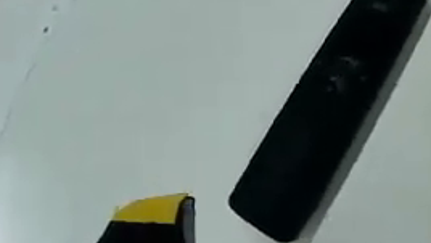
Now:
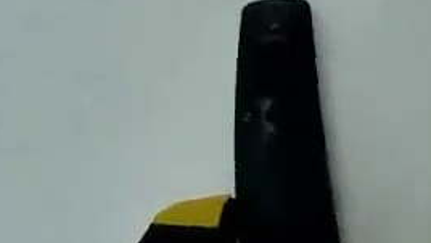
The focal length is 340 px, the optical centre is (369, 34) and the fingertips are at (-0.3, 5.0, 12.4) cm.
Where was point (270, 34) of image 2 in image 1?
[379, 3]
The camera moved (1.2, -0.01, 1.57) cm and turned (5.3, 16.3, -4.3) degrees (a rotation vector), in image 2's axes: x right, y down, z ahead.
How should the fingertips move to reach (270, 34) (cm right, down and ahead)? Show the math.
Match in image 1: (379, 3)
Lens distortion: too large to triangulate
Estimated depth ~ 15.9 cm
Right of the camera = (x - centre x) * depth / focal length = (270 - 369) * 15.9 / 340 = -4.6 cm
Down from the camera = (y - centre y) * depth / focal length = (34 - 34) * 15.9 / 340 = 0.0 cm
Offset = (right, down, depth) - fingertips = (-4.6, 0.0, 15.9) - (-0.3, 5.0, 12.4) = (-4.3, -5.0, 3.5) cm
Would closing now pinch that exact spot? no
